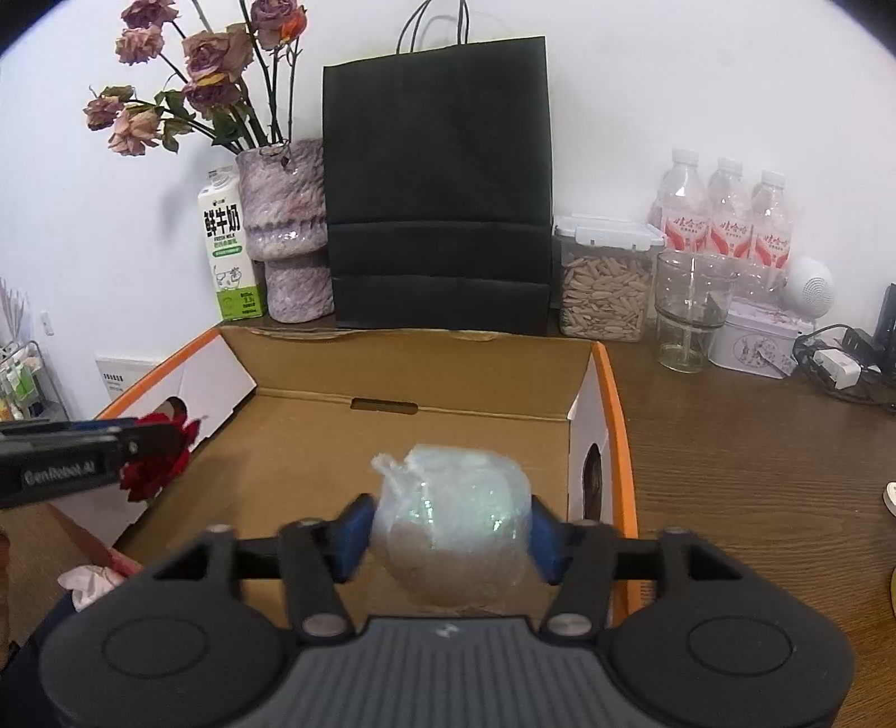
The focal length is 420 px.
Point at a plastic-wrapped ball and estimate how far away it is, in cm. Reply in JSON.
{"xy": [454, 516], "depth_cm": 11.9}
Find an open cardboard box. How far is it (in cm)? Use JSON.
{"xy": [415, 364], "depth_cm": 31.9}
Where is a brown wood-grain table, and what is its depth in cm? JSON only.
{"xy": [728, 448], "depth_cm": 27.9}
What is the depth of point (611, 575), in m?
0.071
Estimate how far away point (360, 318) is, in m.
0.494
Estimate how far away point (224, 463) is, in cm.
29.1
